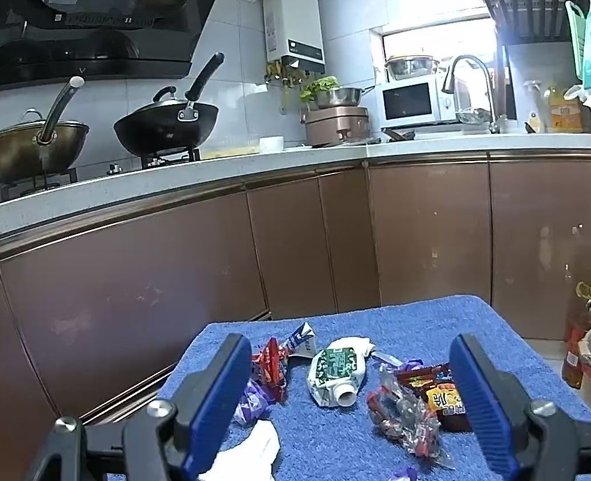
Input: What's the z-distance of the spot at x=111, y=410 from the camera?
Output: around 0.540 m
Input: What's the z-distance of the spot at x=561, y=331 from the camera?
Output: around 0.929 m
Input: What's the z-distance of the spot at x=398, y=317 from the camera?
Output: around 0.630 m
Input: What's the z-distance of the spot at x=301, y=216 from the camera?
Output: around 0.984 m
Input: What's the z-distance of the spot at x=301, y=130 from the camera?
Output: around 1.834 m
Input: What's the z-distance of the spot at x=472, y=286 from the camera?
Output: around 1.117 m
